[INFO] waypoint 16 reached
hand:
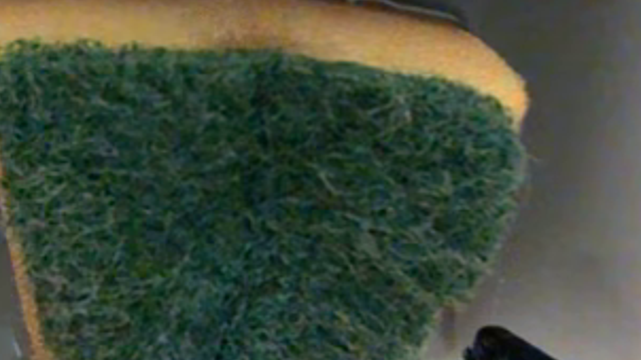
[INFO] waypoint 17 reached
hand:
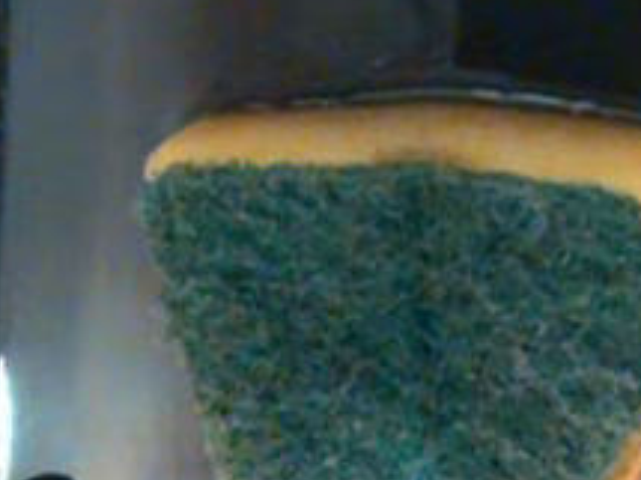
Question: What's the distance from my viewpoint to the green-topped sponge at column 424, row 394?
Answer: 8.9 centimetres.

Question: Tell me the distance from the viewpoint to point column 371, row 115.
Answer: I'd say 9.2 centimetres.

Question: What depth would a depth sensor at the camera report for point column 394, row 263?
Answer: Around 8.7 centimetres.

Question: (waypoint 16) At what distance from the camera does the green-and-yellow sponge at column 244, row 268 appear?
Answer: Somewhere near 8.1 centimetres.

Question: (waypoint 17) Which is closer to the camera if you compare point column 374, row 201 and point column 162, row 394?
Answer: point column 374, row 201

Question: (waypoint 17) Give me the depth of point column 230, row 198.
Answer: The depth is 9.0 centimetres.

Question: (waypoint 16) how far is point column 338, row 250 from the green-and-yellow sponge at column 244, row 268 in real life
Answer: That's roughly 1.1 centimetres.

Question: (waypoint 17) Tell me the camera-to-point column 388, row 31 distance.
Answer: 11.1 centimetres or so.

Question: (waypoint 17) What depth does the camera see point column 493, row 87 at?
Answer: Its depth is about 10.9 centimetres.

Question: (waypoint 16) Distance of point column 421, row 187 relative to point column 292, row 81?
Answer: Around 1.9 centimetres.

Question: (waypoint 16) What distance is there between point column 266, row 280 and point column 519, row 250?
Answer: That's roughly 4.4 centimetres.

